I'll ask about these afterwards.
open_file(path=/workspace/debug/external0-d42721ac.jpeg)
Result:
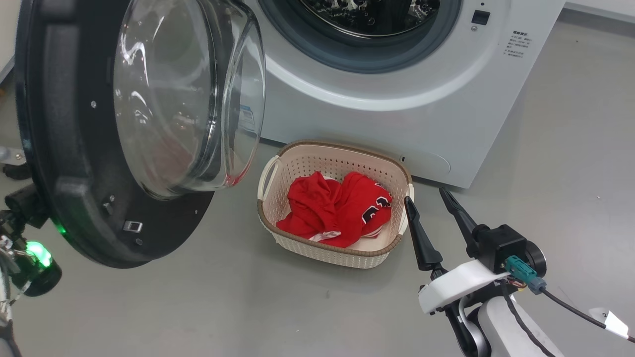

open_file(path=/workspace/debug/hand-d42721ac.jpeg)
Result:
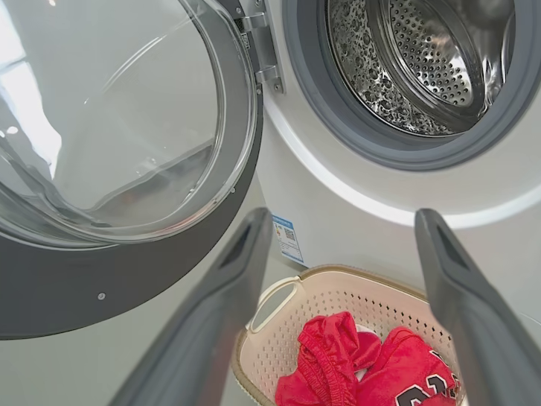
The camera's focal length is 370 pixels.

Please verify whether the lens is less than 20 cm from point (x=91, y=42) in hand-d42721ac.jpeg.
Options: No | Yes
No
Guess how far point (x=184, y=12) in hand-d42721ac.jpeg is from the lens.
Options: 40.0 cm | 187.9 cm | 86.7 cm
40.0 cm
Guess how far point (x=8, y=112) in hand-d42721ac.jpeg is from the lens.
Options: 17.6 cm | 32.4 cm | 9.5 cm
32.4 cm
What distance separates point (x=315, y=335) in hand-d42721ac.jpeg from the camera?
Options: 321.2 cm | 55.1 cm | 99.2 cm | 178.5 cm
55.1 cm
